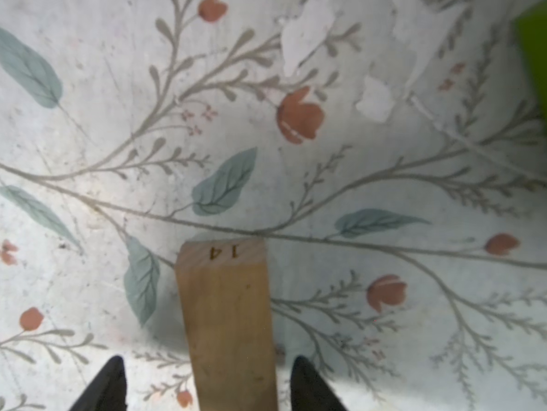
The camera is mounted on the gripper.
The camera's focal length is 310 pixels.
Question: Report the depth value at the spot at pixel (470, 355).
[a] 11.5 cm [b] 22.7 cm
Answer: a

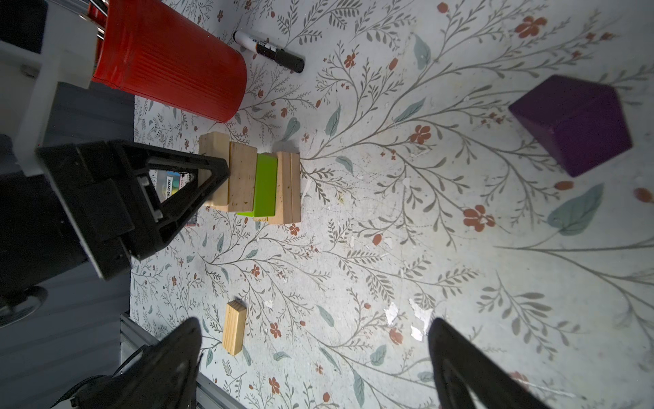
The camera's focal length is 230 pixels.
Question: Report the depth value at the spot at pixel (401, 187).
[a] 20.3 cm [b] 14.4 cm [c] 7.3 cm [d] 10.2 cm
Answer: a

